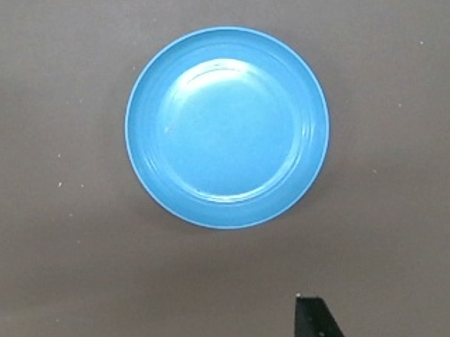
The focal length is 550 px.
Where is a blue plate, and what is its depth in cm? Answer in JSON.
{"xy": [227, 117], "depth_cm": 54.9}
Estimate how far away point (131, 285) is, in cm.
56.5
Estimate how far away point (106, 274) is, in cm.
56.5
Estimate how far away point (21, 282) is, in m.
0.569
